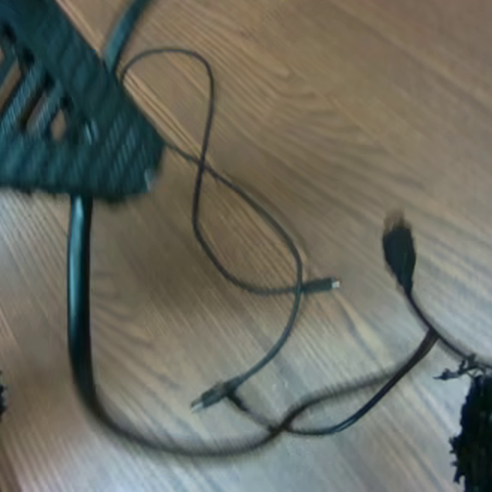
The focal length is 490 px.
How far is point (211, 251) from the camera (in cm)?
47.1
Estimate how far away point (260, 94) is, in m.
0.511
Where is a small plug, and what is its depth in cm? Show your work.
Pixel: (397, 237)
Edge pixels: (399, 213), (399, 283)
Apparent span = 283 - 213 = 70 px
True span ≈ 6.2 cm
Distance from the camera = focal length * true span / apparent span = 490 * 6.2 / 70 = 43.4 cm
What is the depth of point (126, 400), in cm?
45.1
